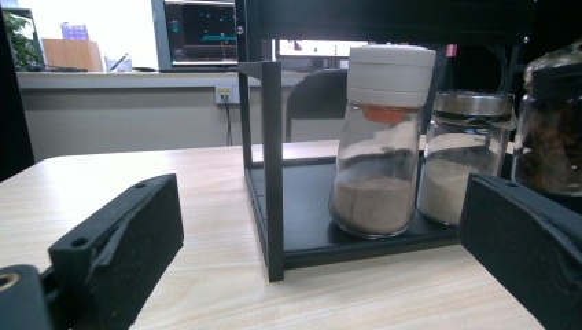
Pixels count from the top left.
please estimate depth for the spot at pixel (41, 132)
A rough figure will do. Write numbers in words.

One hundred thirty-five centimetres

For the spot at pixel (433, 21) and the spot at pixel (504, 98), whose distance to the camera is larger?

The spot at pixel (433, 21)

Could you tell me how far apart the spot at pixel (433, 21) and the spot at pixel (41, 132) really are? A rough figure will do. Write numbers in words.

One hundred sixty-four centimetres

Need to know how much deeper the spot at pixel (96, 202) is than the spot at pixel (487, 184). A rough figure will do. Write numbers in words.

Twenty-five centimetres

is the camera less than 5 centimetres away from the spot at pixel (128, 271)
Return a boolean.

False

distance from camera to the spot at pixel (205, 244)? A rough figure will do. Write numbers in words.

Twenty-six centimetres

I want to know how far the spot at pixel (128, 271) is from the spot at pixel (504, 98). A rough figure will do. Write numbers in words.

Twenty-nine centimetres

